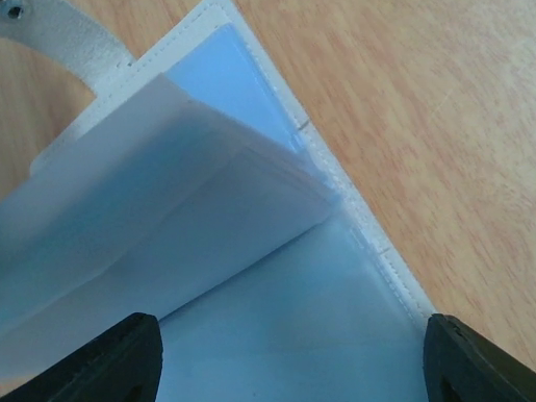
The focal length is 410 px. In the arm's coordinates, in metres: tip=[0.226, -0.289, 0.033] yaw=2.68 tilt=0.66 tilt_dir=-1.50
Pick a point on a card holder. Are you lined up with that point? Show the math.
Card holder: pixel (308, 368)
Going straight down, the gripper lands at: (319, 322)
Offset right in the image: about -0.003 m
Offset up in the image: about -0.013 m
Image right, in the arm's axes = (cos(yaw), sin(yaw)) = (cos(2.68), sin(2.68)) = (-0.895, 0.445)
Image up, in the arm's axes = (-sin(yaw), cos(yaw)) = (-0.445, -0.895)
Move = offset right * image right + offset up * image up = -0.003 * (-0.895, 0.445) + (-0.013) * (-0.445, -0.895) = (0.008, 0.010) m
Target = tip + move = (0.226, -0.289) + (0.008, 0.010) = (0.234, -0.279) m
Length of the move = sqrt(0.008^2 + 0.010^2) = 0.013 m
Lined up (within 0.02 m)? 0.013 < 0.02, so yes
